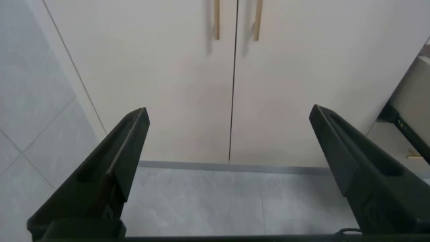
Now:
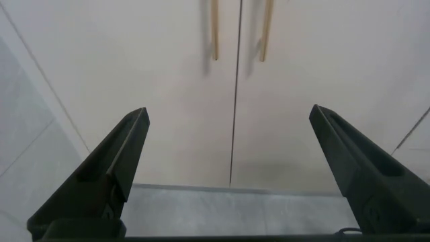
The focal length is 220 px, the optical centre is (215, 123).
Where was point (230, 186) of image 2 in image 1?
[229, 162]
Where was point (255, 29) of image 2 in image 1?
[250, 14]
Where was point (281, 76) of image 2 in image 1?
[273, 56]
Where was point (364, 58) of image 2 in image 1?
[341, 39]
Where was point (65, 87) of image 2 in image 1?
[87, 66]
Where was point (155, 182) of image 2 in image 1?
[161, 159]
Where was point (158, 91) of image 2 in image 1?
[168, 69]
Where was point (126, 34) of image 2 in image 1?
[142, 18]
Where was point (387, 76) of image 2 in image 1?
[362, 55]
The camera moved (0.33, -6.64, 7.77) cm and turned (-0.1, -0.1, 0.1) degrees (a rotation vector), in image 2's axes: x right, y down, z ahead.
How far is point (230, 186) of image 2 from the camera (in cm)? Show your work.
In image 1: (229, 162)
Lens distortion: small
Corrected for the turn = (229, 162) rotated by (0.1, 0.1, -0.1) degrees = (229, 162)
Shift in y = 162 - 186 = -24 px
Pixels from centre = 162 - 123 = 39 px
Depth = (focal length · move down - pixels from centre · move ahead) / shift = (220 · (-6.64) - 39 · 7.77) / (-24) = (-1460.8 - 303.03) / (-24) = -1763.83 / (-24) = 73.5 cm
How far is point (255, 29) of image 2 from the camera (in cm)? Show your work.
In image 1: (250, 14)
Lens distortion: small
Corrected for the turn = (250, 14) rotated by (0.1, 0.1, -0.1) degrees = (250, 13)
Shift in y = 13 - 29 = -16 px
Pixels from centre = 13 - 123 = -110 px
Depth = (focal length · move down - pixels from centre · move ahead) / shift = (220 · (-6.64) - (-110) · 7.77) / (-16) = (-1460.8 - (-854.7)) / (-16) = -606.1 / (-16) = 37.9 cm
